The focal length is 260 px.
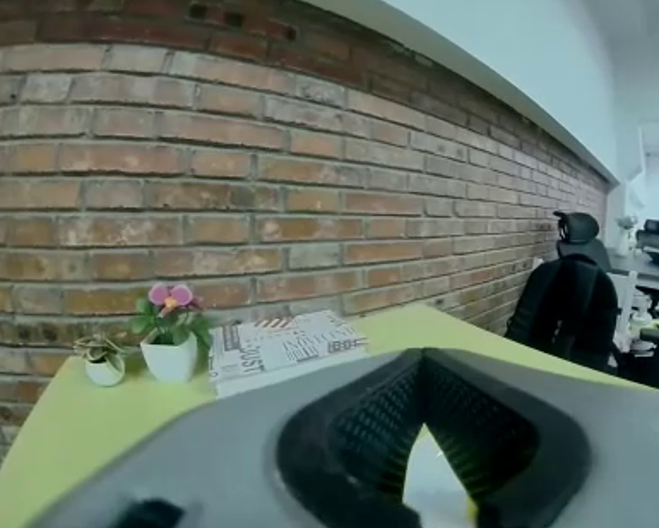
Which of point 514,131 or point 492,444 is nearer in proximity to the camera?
point 492,444

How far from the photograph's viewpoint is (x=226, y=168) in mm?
465

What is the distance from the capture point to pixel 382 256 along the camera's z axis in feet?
2.05

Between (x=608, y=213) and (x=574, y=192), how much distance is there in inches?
47.75

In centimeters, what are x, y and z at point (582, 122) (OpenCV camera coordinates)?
(126.2, -72.1, 77.6)

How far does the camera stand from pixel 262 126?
468 millimetres

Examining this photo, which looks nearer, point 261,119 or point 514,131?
point 261,119

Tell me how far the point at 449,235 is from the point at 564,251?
58.5cm

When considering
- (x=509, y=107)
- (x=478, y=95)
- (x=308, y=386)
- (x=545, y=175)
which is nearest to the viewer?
(x=308, y=386)

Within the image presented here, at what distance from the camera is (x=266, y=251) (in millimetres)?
523

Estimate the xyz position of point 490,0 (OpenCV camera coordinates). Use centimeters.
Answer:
(41.2, -78.1, 42.3)

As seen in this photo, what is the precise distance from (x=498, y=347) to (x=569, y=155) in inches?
57.04

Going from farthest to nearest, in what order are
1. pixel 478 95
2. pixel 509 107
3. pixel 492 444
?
pixel 509 107, pixel 478 95, pixel 492 444

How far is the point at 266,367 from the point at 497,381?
14.32 inches

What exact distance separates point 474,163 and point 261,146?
0.64 metres

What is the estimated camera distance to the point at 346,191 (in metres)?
0.56

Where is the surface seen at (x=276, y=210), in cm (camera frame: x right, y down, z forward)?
(-10.5, -10.3, 51.3)

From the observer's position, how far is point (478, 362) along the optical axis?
0.287 feet

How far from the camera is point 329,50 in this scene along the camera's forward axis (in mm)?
468

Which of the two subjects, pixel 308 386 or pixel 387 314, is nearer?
pixel 308 386

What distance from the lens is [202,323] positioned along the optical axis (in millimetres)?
396

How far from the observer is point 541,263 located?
0.64 meters

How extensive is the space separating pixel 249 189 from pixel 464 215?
0.61 meters
